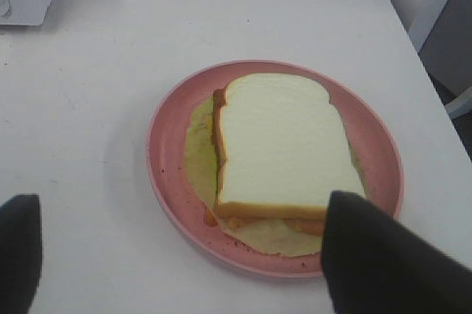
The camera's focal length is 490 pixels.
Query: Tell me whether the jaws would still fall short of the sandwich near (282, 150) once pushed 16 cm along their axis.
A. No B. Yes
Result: B.
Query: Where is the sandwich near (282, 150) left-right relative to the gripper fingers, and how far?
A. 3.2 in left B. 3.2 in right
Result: B.
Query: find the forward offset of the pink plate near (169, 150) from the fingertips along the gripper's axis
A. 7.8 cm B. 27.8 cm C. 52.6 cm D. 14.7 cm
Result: B.
